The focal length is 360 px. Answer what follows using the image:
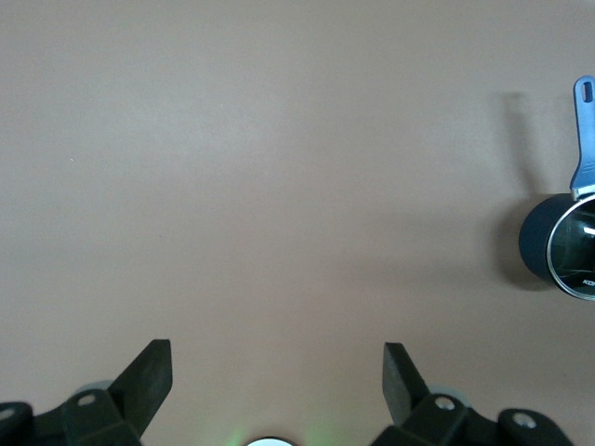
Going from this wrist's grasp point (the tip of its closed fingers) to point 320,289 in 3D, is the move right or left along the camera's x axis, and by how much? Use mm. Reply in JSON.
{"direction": "right", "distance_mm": 47}

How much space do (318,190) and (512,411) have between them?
546 mm

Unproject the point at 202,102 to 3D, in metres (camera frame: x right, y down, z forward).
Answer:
(-0.168, -0.213, 0.614)

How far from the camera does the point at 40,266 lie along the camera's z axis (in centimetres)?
66.9

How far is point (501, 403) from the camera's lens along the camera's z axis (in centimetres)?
68.9

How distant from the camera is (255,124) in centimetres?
61.8

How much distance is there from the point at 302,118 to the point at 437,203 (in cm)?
27.8

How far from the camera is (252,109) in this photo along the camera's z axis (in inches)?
24.16

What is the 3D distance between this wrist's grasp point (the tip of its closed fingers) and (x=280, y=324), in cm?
52.5

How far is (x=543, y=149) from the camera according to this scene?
2.006 ft

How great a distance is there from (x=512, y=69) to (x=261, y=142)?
436 mm

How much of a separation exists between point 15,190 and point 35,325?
10.21 inches

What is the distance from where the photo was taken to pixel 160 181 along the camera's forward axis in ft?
2.092

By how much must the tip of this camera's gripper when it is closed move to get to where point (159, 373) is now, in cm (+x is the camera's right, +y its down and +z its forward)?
(-4.5, -0.4, -2.3)

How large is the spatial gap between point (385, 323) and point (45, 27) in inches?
30.86

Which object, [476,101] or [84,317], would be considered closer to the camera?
[476,101]

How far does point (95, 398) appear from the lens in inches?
4.37

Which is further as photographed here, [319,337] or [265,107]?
[319,337]

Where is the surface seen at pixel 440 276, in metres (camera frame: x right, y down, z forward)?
(0.253, 0.090, 0.652)

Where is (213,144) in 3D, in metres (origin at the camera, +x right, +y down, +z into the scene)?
(-0.151, -0.143, 0.625)

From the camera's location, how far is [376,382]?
688 mm

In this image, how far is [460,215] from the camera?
63.3 cm

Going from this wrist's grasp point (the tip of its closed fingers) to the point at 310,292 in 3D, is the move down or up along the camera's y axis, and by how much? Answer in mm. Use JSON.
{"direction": "down", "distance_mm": 58}

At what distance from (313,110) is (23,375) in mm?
759
